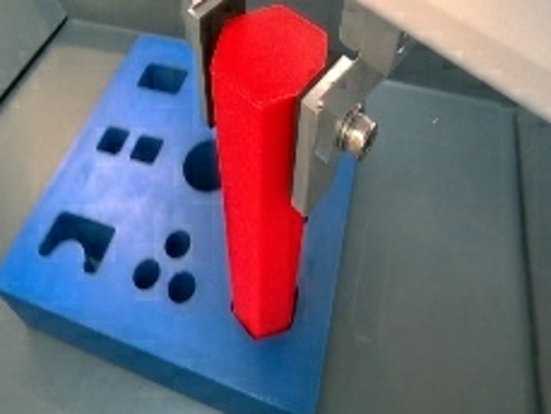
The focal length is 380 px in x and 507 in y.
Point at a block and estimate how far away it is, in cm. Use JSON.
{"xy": [263, 61], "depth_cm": 11.0}
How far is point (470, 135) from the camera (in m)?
0.35
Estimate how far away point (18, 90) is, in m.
0.44
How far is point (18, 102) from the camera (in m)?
0.43
